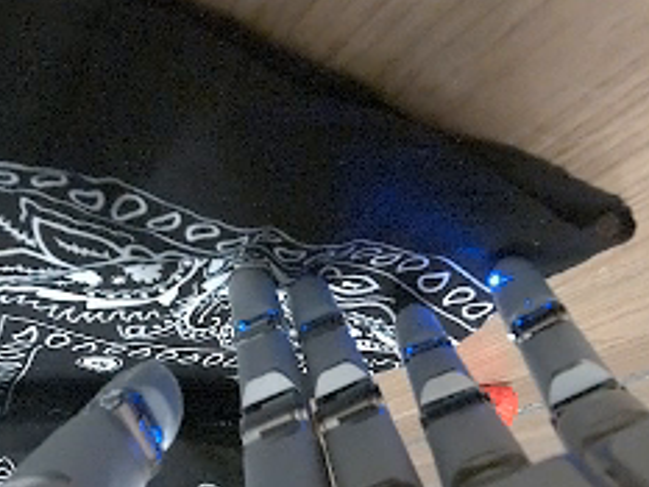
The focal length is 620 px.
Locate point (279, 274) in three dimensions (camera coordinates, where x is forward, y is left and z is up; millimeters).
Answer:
(147, 11, -7)

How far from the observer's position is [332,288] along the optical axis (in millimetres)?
147

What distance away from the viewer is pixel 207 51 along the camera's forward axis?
0.107 metres

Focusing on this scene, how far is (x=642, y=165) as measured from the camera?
145 mm

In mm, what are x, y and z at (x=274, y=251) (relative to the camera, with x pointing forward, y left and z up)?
(141, 12, -2)

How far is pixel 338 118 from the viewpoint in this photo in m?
0.118

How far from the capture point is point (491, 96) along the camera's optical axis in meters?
0.122

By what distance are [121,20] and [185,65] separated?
0.47 inches

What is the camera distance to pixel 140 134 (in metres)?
0.115

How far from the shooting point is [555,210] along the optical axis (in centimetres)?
14.3

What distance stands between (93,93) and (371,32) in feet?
0.157

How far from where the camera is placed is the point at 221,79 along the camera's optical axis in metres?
0.111

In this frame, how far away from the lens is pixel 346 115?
118mm

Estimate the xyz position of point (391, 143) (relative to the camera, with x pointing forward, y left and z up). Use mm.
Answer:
(121, -12, 16)
